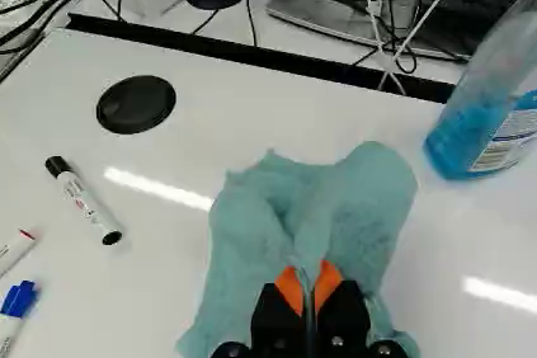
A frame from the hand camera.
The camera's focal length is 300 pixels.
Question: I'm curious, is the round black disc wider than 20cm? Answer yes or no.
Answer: No

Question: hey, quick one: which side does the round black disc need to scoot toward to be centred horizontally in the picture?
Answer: Right

